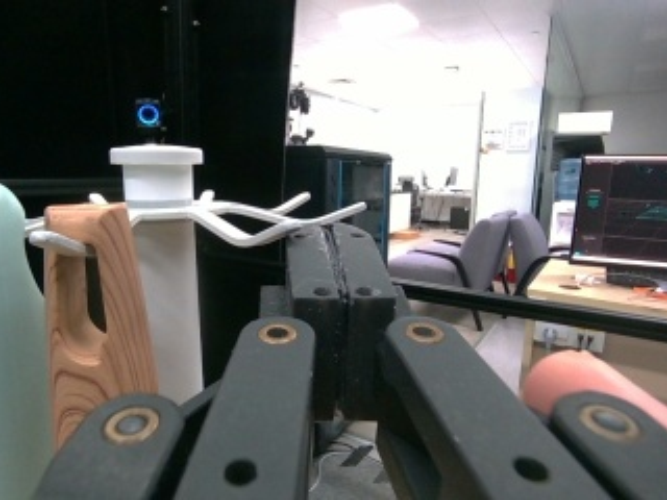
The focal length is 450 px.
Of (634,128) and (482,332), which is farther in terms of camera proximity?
(634,128)

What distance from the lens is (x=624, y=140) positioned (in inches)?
171.21

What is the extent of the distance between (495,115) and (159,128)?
361.2 cm

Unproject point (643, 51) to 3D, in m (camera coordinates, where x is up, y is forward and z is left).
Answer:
(1.749, 4.167, -2.702)

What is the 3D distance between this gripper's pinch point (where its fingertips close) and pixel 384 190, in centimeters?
191.4

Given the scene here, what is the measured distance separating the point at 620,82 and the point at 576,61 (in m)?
0.418

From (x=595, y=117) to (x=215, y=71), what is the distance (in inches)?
141.92

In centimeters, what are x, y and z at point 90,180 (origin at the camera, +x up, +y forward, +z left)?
(17.9, 111.1, 62.2)

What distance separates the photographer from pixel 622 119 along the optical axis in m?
4.333

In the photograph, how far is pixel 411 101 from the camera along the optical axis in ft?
14.884

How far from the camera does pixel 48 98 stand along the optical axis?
1029 millimetres

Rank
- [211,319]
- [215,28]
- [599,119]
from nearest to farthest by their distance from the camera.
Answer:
[215,28] < [211,319] < [599,119]

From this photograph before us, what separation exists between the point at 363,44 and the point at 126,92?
12.766 feet

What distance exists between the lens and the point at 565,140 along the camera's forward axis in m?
3.791

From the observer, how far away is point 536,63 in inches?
157.76

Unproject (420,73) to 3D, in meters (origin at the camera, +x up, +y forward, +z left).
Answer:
(1.710, 4.458, -0.828)

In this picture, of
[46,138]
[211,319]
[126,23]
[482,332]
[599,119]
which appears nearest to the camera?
[46,138]

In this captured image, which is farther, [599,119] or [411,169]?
[411,169]

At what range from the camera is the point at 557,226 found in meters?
3.718

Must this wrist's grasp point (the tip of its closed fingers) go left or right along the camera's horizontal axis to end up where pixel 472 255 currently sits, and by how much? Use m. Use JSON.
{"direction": "right", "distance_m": 0.967}

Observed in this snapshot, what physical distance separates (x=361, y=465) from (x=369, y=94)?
3.891 m

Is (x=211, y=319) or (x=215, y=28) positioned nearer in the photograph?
(x=215, y=28)

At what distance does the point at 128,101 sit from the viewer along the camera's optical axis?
121.0 cm

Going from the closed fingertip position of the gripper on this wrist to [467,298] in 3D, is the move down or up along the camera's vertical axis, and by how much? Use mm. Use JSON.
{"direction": "down", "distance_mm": 103}

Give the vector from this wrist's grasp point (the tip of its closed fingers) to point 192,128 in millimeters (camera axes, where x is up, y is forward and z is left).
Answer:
(370, 1207, 420)

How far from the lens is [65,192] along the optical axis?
105.7 cm

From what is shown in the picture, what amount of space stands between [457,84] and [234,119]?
3527mm
